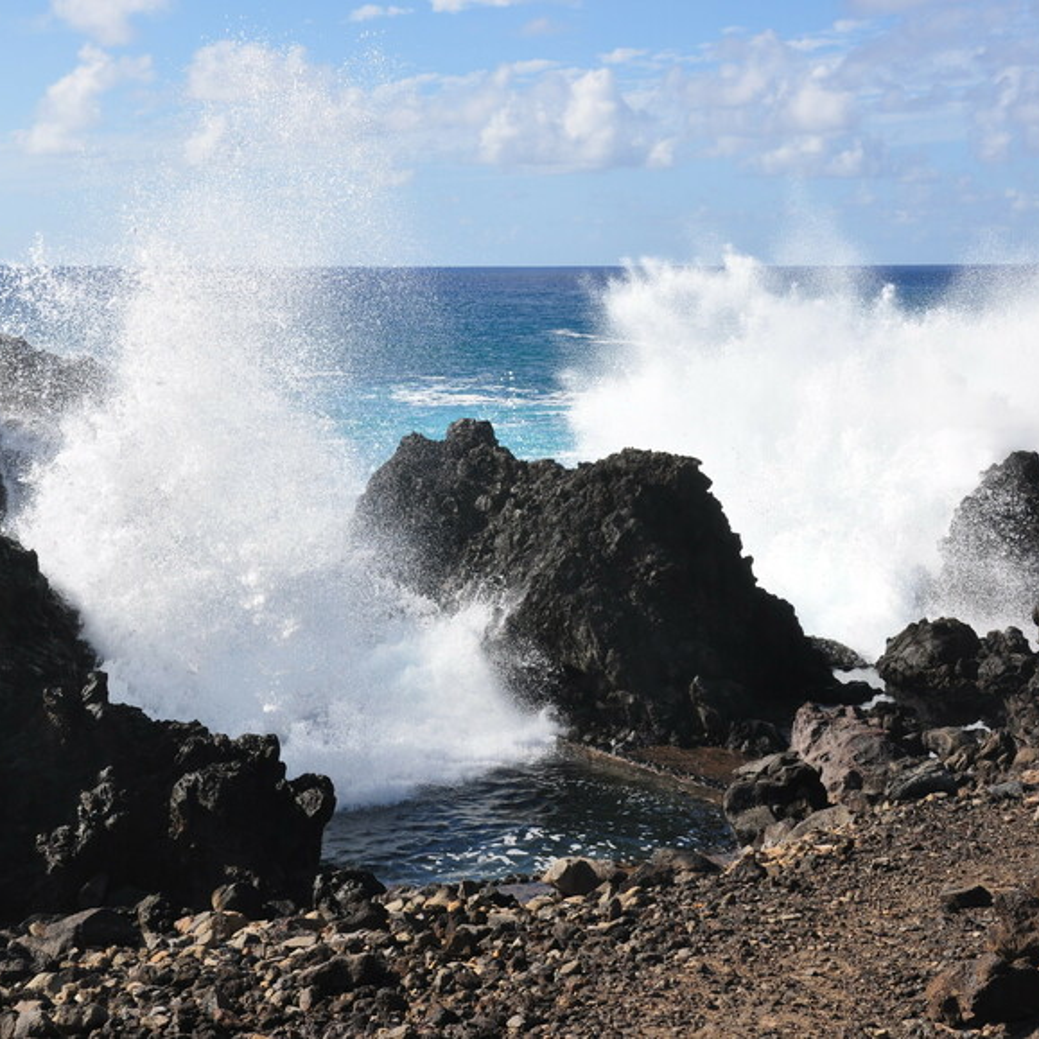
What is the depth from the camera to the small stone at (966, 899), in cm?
748.4
